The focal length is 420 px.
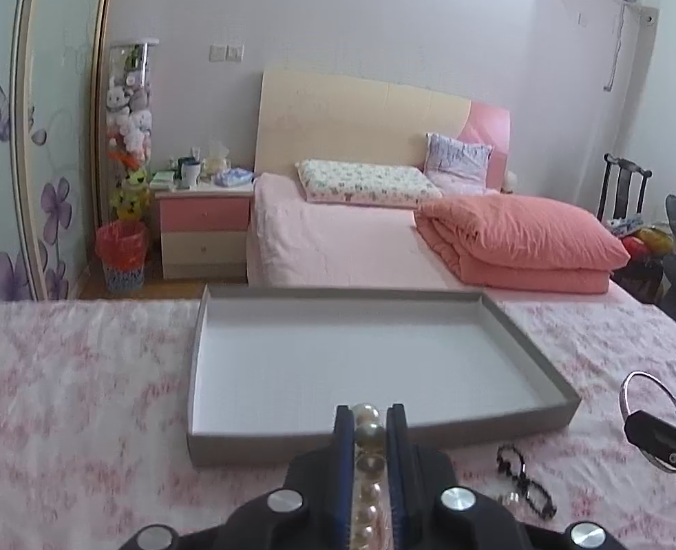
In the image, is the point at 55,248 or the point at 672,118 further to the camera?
the point at 672,118

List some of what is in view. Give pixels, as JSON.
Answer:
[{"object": "white pearl bracelet", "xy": [369, 466]}, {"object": "bangle", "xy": [630, 390]}]

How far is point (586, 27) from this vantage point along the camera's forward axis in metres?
2.212

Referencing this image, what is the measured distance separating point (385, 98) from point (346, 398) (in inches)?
83.42

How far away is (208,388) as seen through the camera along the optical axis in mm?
336

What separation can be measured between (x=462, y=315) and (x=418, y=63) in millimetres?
2115

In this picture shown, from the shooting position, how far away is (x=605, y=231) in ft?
4.462

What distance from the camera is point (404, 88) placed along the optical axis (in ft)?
7.086

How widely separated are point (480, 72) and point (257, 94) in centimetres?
131.1

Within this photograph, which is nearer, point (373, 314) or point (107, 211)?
point (373, 314)

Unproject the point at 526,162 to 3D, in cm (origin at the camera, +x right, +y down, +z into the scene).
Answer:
(125.6, -78.6, 259.1)

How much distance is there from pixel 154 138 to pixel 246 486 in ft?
7.123

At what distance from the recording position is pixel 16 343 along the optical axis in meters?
0.344

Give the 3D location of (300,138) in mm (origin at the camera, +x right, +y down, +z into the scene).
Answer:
(-203, -719, 2143)

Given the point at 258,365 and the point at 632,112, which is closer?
the point at 258,365

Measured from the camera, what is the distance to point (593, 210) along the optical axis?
2767 millimetres

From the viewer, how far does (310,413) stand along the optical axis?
0.326 m

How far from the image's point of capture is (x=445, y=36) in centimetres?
211.9
